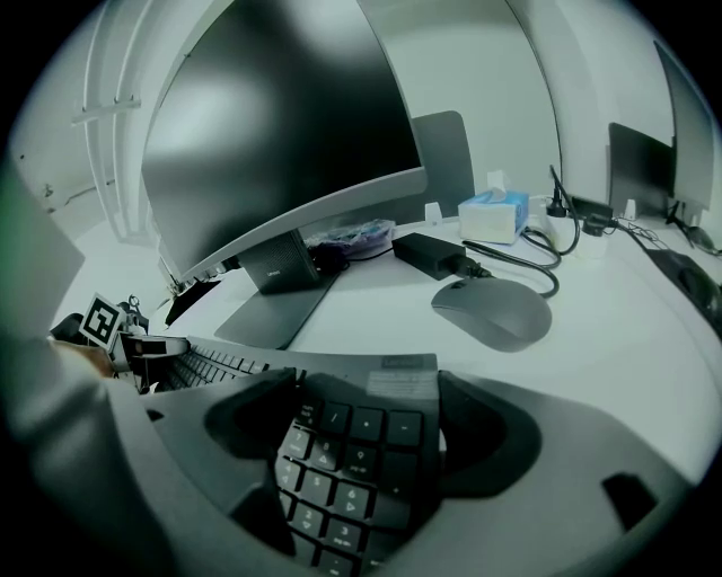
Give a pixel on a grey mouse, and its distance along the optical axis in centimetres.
(494,311), 11.9 centimetres
